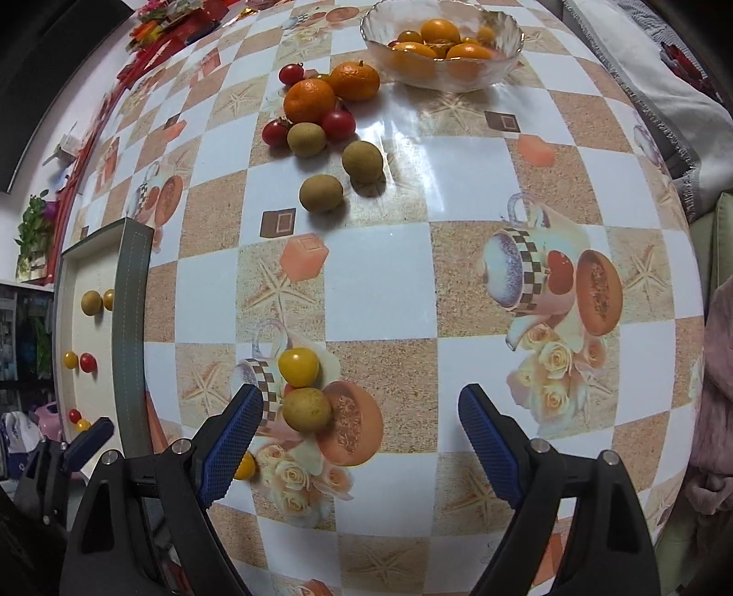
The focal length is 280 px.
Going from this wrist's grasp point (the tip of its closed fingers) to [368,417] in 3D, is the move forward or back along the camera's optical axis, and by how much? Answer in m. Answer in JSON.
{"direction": "forward", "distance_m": 0.022}

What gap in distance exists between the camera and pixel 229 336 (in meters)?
0.173

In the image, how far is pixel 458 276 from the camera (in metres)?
0.147

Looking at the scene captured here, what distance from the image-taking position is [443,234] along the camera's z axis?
0.494 ft

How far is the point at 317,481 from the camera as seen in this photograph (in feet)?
0.503

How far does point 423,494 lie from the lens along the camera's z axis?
140 mm

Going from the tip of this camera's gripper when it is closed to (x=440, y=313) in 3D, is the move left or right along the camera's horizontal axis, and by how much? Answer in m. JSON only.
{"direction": "right", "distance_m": 0.042}

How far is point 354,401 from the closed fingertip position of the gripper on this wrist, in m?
0.028

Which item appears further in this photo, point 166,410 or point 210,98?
point 210,98

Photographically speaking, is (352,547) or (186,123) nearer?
(352,547)

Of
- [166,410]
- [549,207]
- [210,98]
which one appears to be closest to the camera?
[549,207]

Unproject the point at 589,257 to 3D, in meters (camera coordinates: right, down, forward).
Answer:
(0.142, -0.035, 0.129)

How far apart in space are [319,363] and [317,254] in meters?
0.064

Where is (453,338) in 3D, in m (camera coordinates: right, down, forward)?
(0.050, 0.014, 0.145)

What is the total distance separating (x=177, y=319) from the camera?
184 mm

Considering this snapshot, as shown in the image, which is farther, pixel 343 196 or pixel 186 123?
pixel 186 123

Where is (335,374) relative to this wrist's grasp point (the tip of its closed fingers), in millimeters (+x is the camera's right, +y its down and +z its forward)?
(-15, -2, 27)

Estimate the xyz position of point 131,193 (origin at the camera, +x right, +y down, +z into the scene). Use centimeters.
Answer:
(-26.0, -13.6, 22.0)

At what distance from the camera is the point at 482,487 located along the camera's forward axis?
133mm

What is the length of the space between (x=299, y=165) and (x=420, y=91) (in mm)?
111

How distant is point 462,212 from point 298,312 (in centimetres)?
11.4

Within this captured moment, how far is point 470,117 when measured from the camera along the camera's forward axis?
15.2 centimetres

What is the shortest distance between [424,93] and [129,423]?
0.353 meters

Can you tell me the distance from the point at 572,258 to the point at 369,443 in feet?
0.539

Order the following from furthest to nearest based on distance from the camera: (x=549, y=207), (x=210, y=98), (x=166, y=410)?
(x=210, y=98), (x=166, y=410), (x=549, y=207)

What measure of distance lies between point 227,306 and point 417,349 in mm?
125

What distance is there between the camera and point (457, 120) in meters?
0.154
